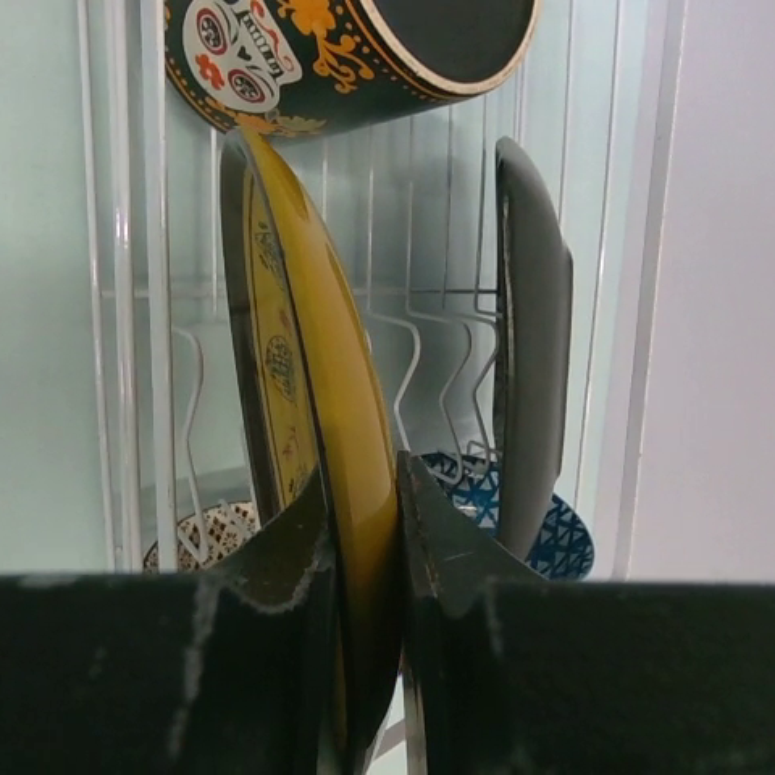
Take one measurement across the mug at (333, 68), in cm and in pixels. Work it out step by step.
True size ≈ 12.9 cm
Endpoints: (167, 68), (514, 68)
Apparent size = 514 − 167 = 347 px
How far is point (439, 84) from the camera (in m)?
0.196
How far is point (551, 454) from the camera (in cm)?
25.9
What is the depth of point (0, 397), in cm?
24.0
